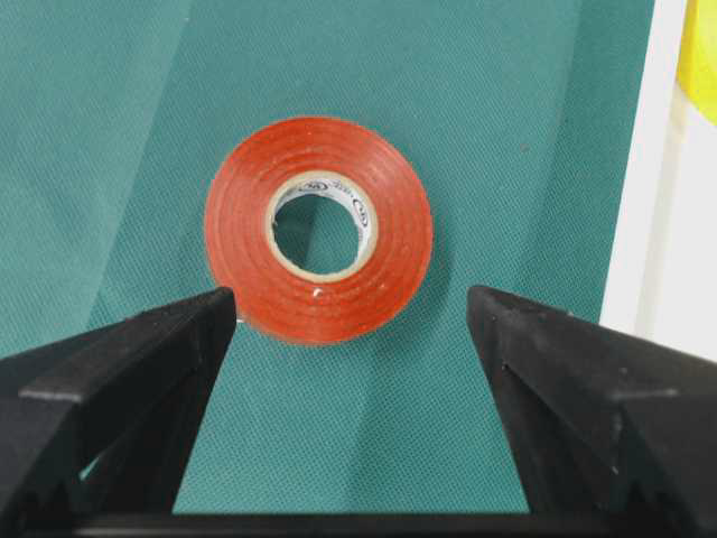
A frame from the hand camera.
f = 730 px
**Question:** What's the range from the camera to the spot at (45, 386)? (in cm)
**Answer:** about 9.2cm

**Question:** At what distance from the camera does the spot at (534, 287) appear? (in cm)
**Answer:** about 26.3cm

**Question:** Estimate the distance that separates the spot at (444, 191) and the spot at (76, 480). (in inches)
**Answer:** about 7.7in

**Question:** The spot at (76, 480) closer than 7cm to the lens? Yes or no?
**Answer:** no

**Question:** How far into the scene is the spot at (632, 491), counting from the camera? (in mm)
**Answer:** about 83mm

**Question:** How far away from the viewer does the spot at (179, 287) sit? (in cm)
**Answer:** about 23.9cm

